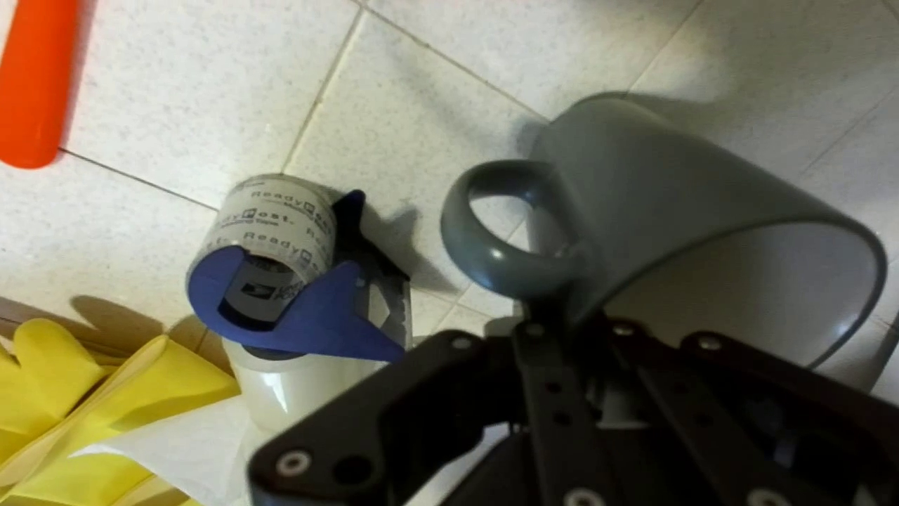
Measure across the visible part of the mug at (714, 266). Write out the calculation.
Actual size ≈ 12.3 cm
Opposite edges: (488, 162), (854, 331)
Size in pixels = √((854 − 488)² + (331 − 162)²) = 403 px
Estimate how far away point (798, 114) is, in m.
0.23
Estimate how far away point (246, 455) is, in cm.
23.7
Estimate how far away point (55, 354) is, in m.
0.23
